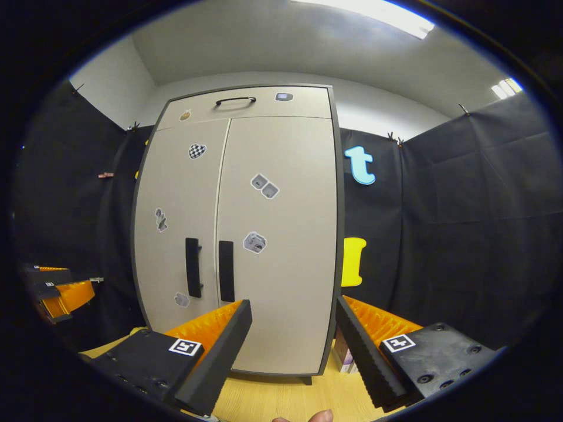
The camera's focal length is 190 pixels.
<question>is the surface at (x=376, y=237) nearer to camera compared to the surface at (x=240, y=154)
(A) Yes
(B) No</question>
<answer>B</answer>
<question>does the surface at (x=221, y=315) sit closer to the lens than the surface at (x=311, y=93) does
(A) Yes
(B) No</question>
<answer>A</answer>
<question>Which of the two, the surface at (x=406, y=234) or the surface at (x=222, y=230), is further from the camera?
(A) the surface at (x=406, y=234)
(B) the surface at (x=222, y=230)</question>
<answer>A</answer>
<question>So how far away from us is the surface at (x=341, y=85) in this picture?
(A) 2978 mm
(B) 1856 mm
(C) 4778 mm
(D) 1156 mm</question>
<answer>B</answer>
